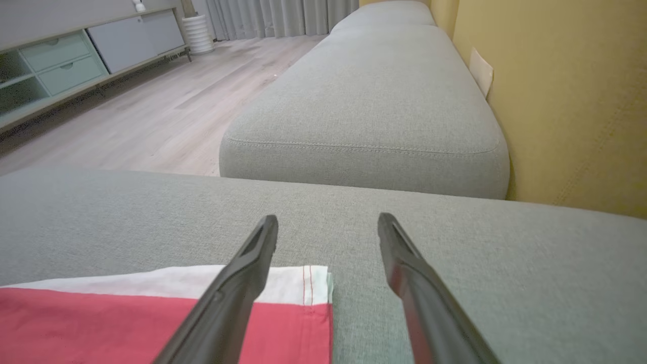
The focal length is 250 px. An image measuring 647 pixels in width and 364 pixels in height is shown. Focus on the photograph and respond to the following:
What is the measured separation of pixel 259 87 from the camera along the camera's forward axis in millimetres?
1769

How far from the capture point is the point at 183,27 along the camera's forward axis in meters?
2.490

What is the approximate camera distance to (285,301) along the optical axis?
16.8 cm

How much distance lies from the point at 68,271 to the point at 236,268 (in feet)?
0.807

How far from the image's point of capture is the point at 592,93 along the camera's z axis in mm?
278

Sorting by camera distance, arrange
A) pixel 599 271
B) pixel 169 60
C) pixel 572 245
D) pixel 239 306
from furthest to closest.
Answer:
pixel 169 60, pixel 572 245, pixel 599 271, pixel 239 306

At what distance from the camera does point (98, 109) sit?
5.783ft

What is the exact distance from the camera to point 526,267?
191 millimetres

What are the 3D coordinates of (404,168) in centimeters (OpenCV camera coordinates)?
(13.3, -5.7, 41.3)

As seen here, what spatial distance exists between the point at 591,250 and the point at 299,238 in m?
0.253

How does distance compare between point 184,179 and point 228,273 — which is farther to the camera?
point 184,179

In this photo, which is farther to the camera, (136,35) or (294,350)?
(136,35)

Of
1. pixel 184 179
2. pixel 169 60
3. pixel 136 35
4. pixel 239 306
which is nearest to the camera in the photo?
pixel 239 306

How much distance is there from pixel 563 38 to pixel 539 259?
0.346 m

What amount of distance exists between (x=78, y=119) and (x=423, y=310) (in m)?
2.435

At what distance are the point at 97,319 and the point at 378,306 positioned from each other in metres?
0.193

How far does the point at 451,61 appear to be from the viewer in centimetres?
69.0

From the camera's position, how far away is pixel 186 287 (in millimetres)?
177

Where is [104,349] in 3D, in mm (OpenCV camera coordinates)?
(-140, 94, 152)

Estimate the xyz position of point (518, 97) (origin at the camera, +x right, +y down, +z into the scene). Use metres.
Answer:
(0.352, -0.189, 0.437)

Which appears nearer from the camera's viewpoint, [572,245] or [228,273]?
[228,273]

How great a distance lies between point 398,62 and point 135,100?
203.8 cm

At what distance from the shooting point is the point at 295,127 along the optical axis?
0.467 metres
